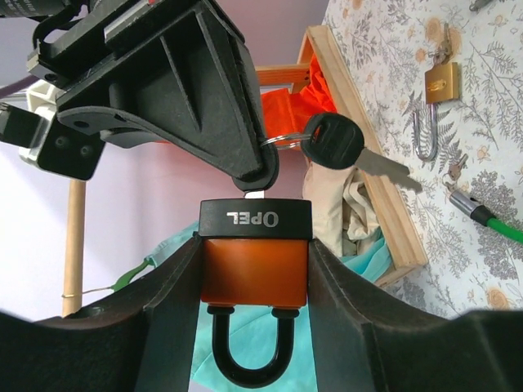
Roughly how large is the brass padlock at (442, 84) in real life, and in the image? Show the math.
Real size: about 4.8 cm
Edges: (442, 64), (442, 101)
Size in the image = 101 - 64 = 37 px
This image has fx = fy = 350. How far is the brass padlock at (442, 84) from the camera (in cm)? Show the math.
Depth = focal length * real size / size in the image = 350 * 4.8 / 37 = 45.4 cm
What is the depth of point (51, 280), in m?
0.750
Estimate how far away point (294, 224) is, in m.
0.135
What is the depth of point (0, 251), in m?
0.764
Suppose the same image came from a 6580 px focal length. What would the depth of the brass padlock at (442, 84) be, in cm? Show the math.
Depth = focal length * real size / size in the image = 6580 * 4.8 / 37 = 853.6 cm
